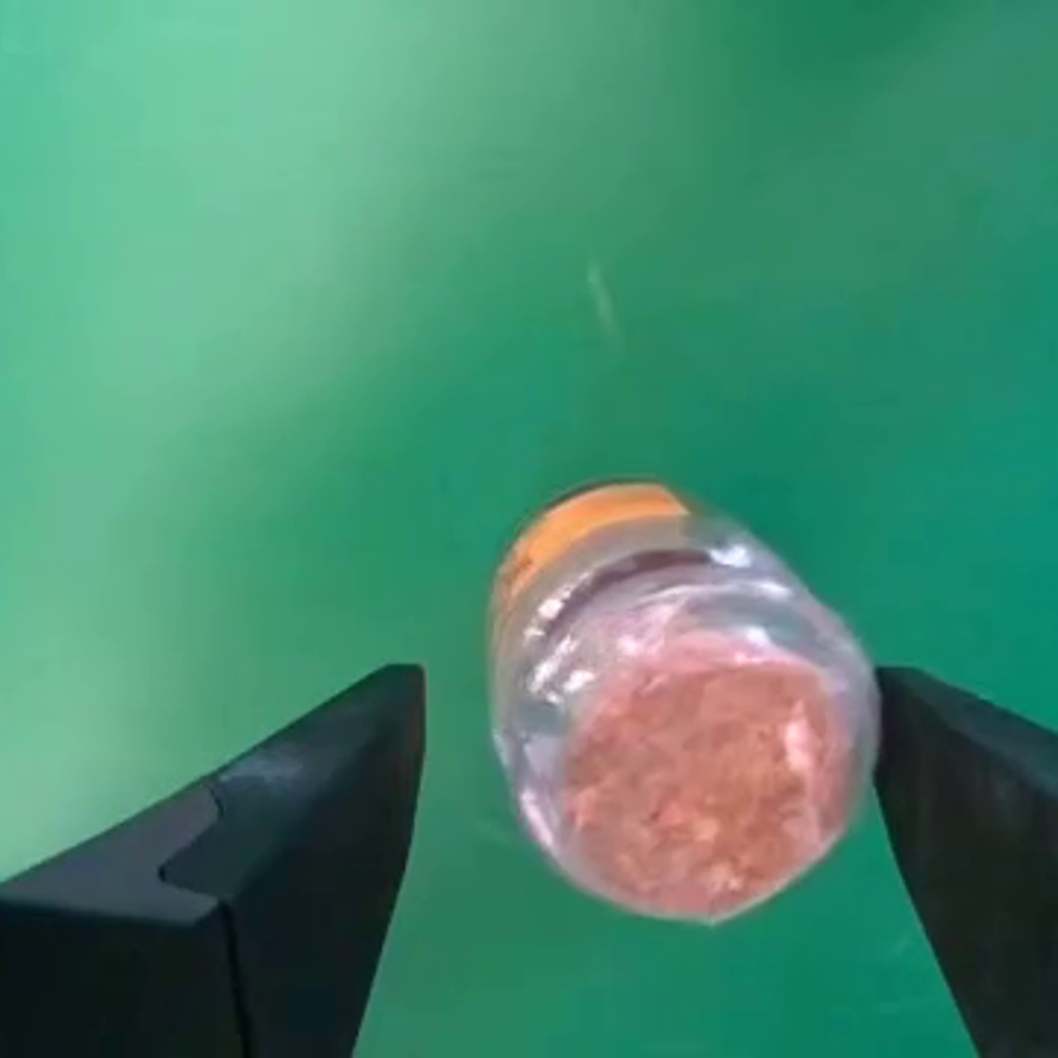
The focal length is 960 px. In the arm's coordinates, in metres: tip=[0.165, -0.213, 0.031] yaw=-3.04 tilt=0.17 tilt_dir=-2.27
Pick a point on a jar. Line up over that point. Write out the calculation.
Jar: pixel (677, 706)
Spot straight below the gripper: (619, 704)
Gap right in the picture ≈ 0.001 m
Gap up in the picture ≈ 0.009 m
Picture right, in the arm's axes = (cos(yaw), sin(yaw)) = (cos(-3.04), sin(-3.04)) = (-0.995, -0.101)
Picture up, in the arm's axes = (-sin(yaw), cos(yaw)) = (0.101, -0.995)
Move = gap right × picture right + gap up × picture up = 0.001 × (-0.995, -0.101) + 0.009 × (0.101, -0.995) = (0.000, -0.009) m
Goal = tip + move = (0.165, -0.213) + (0.000, -0.009) = (0.165, -0.222) m
Length of the move = √(0.000² + (-0.009)²) = 0.009 m
Lined up before moving (within 0.02 m)? 0.009 < 0.02, so yes
